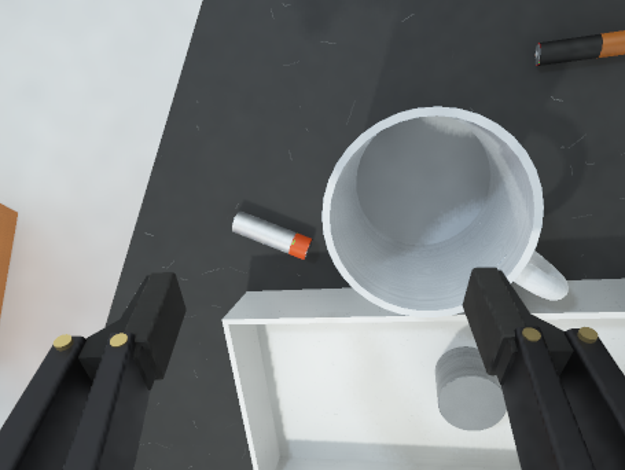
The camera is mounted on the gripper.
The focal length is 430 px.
The segment joining the battery at (271, 235) and the mug at (436, 212) has a length of 100 millimeters.
A string stretched from pixel (600, 140) to pixel (313, 17) would measure 167 millimeters.
Of the mug at (436, 212) and the tray at (381, 403), the one in front from the camera's view is the mug.
